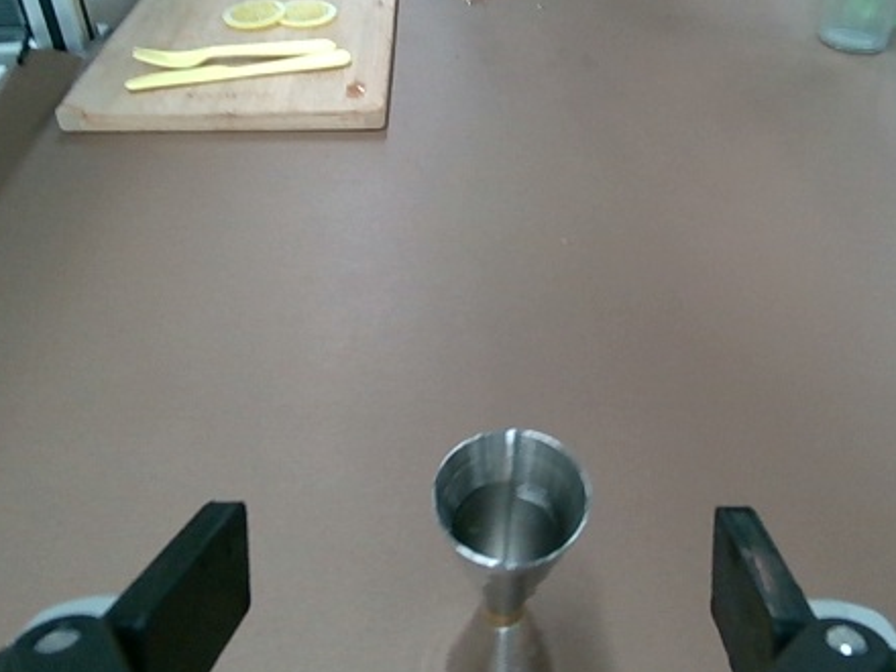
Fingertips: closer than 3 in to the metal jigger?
no
